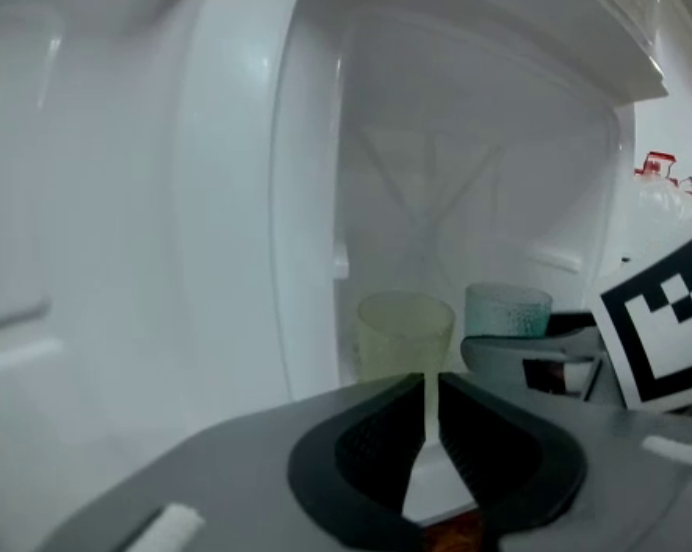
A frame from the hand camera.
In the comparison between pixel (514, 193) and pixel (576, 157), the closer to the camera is pixel (576, 157).
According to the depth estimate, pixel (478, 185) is 25.8 centimeters from the camera.
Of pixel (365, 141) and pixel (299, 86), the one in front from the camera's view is pixel (299, 86).
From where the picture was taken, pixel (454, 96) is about 22.0 centimeters away.
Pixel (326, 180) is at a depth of 10.8 centimeters.
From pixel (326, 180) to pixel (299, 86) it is 4.3 centimeters.
